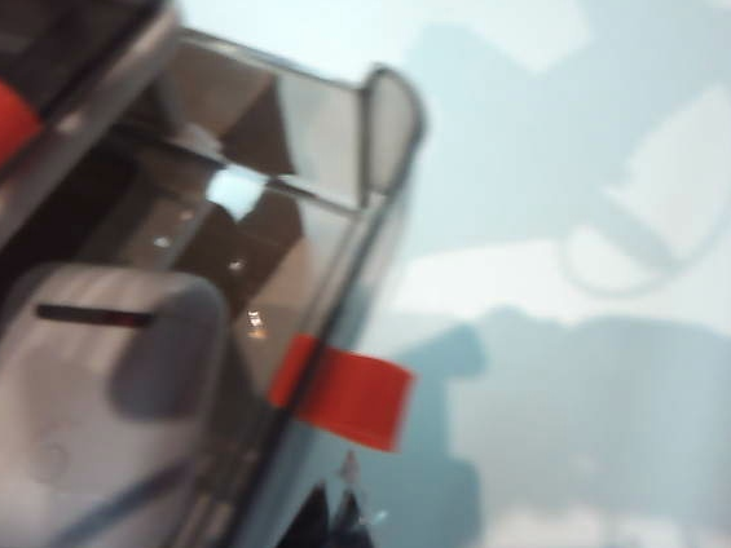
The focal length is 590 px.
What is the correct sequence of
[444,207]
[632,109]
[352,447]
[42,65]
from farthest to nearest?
[632,109]
[444,207]
[352,447]
[42,65]

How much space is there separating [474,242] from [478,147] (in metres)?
0.06

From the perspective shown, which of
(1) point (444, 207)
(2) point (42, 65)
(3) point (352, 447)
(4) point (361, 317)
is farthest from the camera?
(1) point (444, 207)

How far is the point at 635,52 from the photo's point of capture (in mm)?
338

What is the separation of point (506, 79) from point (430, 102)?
1.88 inches

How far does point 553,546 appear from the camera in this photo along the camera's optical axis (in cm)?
20.5

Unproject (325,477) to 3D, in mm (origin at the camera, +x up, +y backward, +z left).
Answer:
(-75, -216, 15)

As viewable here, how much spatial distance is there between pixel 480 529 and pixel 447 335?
0.08 meters

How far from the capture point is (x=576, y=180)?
28.9cm

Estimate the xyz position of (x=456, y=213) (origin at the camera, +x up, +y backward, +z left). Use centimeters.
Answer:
(2.9, -27.8, -4.3)

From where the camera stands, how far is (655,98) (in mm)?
319

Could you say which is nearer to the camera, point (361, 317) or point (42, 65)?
point (42, 65)

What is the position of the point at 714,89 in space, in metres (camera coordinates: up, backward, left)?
(0.103, -0.323, -0.196)

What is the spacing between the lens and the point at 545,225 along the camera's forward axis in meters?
0.28

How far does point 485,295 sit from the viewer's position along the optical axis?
255 millimetres

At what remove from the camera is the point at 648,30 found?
34.9 centimetres

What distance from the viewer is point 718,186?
28.8 cm

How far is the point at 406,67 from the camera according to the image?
0.33m

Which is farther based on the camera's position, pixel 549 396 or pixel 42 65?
pixel 549 396

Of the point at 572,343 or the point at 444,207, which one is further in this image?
the point at 444,207

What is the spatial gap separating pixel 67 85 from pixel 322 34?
0.26 metres

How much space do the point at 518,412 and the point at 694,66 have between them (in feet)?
0.79
